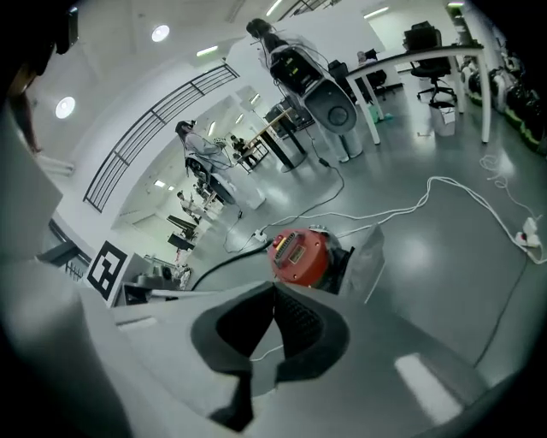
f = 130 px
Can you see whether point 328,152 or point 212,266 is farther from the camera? Point 212,266.
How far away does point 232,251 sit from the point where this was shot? Approximately 1.69 meters.
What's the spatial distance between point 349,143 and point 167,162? Approximately 5.06 meters.
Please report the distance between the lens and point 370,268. Approximately 0.32 meters.
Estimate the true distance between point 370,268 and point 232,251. Approximately 1.65 meters.
